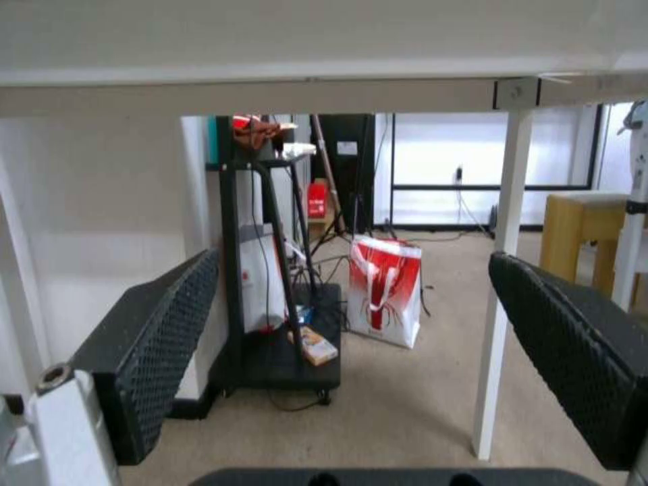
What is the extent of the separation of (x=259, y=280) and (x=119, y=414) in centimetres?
112.4

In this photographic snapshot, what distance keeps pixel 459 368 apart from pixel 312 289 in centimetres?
69.5

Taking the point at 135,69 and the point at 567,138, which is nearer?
the point at 135,69

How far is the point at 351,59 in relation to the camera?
0.836 feet

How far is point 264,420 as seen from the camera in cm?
102.1

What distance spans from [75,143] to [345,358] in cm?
102.0

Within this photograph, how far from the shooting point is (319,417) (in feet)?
3.39

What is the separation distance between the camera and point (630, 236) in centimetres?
116.0

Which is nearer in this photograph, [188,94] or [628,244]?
[188,94]

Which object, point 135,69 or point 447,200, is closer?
point 135,69

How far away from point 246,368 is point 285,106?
0.69 metres

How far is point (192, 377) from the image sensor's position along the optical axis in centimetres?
100.5

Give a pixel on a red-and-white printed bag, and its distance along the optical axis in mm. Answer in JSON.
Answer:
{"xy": [385, 290], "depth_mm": 1335}

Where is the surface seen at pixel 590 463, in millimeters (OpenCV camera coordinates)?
(704, 425, 868)

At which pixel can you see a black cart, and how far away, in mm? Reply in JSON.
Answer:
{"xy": [271, 337], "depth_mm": 1270}

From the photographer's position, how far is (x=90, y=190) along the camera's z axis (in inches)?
35.61

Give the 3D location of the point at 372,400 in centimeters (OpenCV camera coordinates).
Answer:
(15.9, 37.9, 109.4)

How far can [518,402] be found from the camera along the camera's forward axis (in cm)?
107.8

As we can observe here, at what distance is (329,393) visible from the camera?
1.13m
